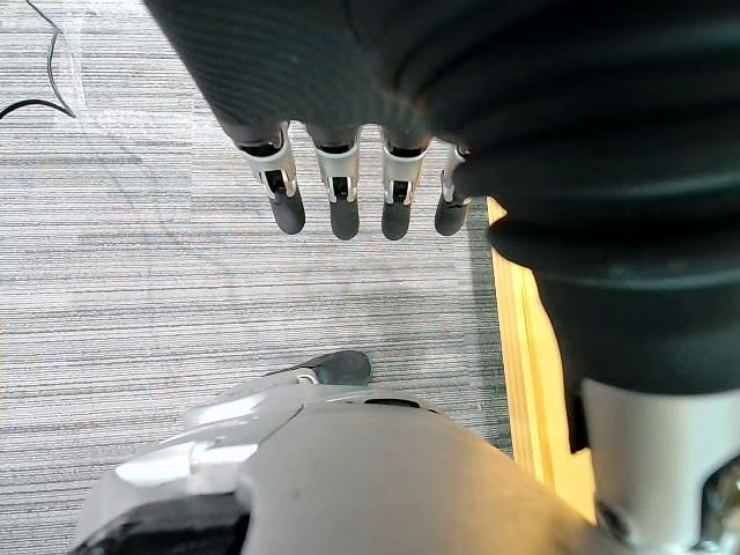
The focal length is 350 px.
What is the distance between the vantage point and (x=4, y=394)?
1.693 feet

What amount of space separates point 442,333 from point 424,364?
0.213 feet

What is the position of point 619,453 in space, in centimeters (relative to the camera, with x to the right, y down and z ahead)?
(4.4, 3.0, 6.4)

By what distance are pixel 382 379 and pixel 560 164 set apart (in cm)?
57.4

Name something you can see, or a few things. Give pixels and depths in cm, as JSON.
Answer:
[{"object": "grey carpeted floor", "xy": [116, 288], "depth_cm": 56.7}]

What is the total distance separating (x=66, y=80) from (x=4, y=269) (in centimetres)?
35.1

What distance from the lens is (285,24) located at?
7.0cm

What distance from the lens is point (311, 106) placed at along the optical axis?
0.098 m

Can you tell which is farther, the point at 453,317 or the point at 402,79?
the point at 453,317

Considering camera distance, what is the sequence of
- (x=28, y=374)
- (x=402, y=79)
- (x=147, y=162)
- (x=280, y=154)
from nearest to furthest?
(x=402, y=79)
(x=280, y=154)
(x=28, y=374)
(x=147, y=162)

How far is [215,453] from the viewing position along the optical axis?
0.388 ft

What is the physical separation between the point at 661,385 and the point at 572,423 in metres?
0.025

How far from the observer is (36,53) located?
618mm

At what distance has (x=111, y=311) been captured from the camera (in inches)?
22.07

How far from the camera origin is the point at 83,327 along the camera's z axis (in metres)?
0.552

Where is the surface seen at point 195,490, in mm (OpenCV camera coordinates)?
(-58, 64, 111)

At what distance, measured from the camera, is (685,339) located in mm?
51
